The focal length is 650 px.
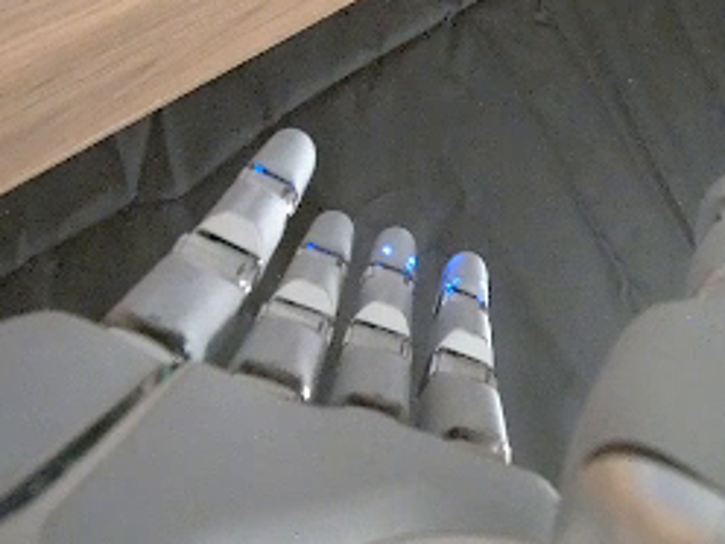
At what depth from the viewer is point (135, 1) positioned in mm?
355

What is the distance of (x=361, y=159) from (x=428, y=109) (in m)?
0.073

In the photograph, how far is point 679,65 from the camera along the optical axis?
1.966ft

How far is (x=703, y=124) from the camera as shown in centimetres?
60.1

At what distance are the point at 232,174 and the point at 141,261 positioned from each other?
92 millimetres

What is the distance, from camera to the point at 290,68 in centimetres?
53.9

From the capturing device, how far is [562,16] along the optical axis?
1.905 ft

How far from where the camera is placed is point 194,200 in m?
0.524

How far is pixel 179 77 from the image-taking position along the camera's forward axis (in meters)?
0.487

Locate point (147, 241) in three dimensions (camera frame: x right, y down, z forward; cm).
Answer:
(-16.1, -2.3, 51.7)

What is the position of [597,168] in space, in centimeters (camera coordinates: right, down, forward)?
(22.1, -9.0, 58.0)

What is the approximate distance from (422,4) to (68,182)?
0.317 metres

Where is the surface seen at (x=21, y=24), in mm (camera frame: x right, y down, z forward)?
(-158, -108, 319)

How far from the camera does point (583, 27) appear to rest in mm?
583

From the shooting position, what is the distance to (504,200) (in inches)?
22.17
